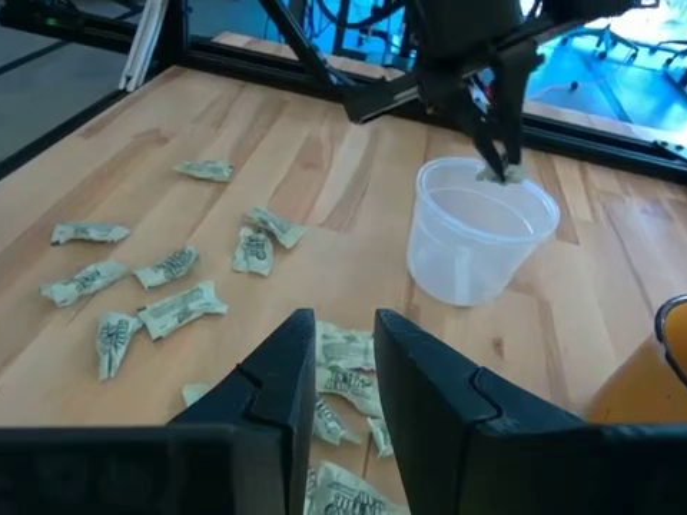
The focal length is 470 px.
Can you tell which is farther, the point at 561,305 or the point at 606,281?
the point at 606,281

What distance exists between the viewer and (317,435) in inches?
10.70

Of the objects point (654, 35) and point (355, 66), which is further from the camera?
point (654, 35)

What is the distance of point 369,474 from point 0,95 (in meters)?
2.80

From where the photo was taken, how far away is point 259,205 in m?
0.43

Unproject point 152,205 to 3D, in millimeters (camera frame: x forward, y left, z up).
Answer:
(406, 172, 47)

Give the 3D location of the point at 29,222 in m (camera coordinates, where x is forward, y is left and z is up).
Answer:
(0.362, 0.257, 0.029)

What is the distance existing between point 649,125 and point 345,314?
3.55 metres

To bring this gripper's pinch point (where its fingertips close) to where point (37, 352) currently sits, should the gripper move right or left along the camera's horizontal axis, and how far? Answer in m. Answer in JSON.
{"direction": "left", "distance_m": 0.195}

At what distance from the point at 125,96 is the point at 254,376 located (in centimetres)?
58.8

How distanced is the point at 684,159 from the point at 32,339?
753mm

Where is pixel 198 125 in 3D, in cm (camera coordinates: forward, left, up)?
(52.9, 16.9, 15.4)

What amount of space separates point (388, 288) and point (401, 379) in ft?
0.98

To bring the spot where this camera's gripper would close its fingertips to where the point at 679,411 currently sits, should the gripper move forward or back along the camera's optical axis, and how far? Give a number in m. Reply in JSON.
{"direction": "forward", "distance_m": 0.129}

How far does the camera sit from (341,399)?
0.969 feet

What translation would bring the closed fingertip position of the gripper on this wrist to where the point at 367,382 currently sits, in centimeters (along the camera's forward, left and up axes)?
(19.2, -1.2, -6.2)

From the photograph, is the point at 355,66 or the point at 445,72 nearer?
the point at 445,72

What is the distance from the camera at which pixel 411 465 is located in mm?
81

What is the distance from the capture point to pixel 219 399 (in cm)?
6.5

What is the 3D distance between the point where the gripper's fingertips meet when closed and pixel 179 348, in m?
0.23

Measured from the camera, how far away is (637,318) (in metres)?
0.41

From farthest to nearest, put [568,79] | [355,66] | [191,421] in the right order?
1. [568,79]
2. [355,66]
3. [191,421]

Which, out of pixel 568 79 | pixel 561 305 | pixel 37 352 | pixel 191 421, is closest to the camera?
pixel 191 421

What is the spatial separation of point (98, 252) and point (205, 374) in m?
0.14

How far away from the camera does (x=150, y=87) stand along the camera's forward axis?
584mm

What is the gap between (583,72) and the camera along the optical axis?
12.451 ft

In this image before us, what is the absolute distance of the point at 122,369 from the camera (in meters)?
0.28
